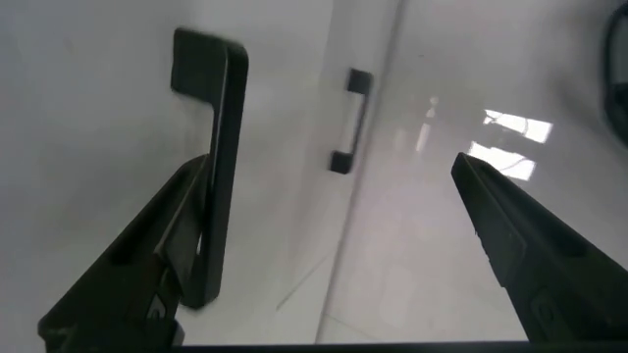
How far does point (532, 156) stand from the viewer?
1.373 feet

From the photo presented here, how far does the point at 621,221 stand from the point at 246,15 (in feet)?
1.622

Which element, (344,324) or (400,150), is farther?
(344,324)

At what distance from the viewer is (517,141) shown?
0.422 meters

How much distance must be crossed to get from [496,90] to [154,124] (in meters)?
0.435

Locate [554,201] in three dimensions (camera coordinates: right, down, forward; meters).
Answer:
(0.322, 0.027, 0.419)

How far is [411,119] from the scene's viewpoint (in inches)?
18.69

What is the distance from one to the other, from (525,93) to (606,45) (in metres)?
0.087

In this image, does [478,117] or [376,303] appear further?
[376,303]

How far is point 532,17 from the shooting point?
0.388m

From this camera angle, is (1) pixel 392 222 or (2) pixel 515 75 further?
(1) pixel 392 222

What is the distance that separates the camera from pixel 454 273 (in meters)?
0.495

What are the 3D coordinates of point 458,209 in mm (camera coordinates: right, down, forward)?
(219, 42, 474)

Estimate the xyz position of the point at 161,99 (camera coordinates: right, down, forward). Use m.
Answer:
(-0.059, -0.032, 0.126)

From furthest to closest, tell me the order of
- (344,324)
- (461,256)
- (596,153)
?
(344,324)
(461,256)
(596,153)

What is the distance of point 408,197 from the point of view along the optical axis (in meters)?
0.501

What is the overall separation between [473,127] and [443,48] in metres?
0.117

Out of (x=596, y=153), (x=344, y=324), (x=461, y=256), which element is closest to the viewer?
(x=596, y=153)

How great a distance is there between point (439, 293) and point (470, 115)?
0.282 metres

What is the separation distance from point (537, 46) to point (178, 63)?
442mm

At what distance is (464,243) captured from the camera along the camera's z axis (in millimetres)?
479

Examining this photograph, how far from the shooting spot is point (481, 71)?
1.388 feet

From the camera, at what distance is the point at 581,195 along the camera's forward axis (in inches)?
15.91
